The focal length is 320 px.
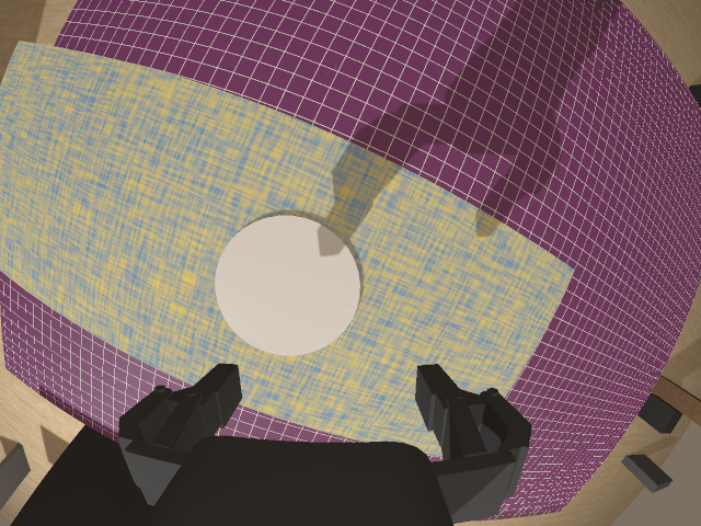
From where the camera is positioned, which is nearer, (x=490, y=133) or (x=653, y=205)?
(x=490, y=133)

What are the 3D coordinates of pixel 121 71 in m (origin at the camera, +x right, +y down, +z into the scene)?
(-0.170, -0.141, 0.168)

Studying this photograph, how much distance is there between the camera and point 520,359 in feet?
0.835

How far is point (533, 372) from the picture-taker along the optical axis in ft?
0.856

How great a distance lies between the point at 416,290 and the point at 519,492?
1.125 ft

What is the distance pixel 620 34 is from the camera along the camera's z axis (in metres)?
0.196

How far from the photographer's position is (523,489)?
31.0cm

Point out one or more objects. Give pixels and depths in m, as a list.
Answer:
- coaster (287, 285): 0.213 m

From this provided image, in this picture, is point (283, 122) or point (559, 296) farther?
point (559, 296)

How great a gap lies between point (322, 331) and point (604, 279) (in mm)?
271

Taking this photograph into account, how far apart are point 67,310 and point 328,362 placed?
0.230 meters

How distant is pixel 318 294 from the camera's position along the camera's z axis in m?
0.216

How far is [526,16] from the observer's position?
18.9 cm

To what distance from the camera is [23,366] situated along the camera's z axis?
0.205 metres

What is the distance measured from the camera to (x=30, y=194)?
175mm

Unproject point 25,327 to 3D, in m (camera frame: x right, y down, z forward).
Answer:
(-0.316, 0.062, 0.198)

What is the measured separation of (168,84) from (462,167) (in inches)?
8.50
